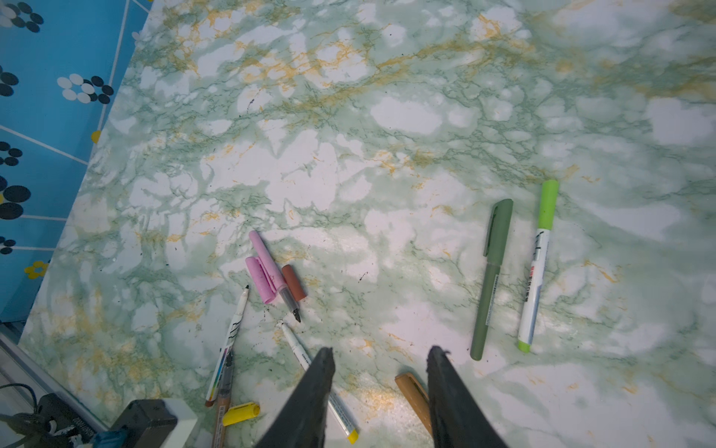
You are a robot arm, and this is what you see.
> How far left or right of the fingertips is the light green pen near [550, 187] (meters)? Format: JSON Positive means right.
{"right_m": 0.155}
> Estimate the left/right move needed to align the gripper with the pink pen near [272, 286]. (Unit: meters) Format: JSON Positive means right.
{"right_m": -0.121}
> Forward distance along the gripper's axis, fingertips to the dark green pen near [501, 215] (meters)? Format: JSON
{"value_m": 0.144}
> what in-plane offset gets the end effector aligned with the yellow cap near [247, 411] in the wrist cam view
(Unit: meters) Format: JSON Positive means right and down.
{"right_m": -0.140, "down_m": 0.209}
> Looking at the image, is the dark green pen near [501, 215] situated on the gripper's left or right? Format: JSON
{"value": "right"}
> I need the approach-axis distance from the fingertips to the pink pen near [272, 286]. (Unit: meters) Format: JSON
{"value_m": 0.165}
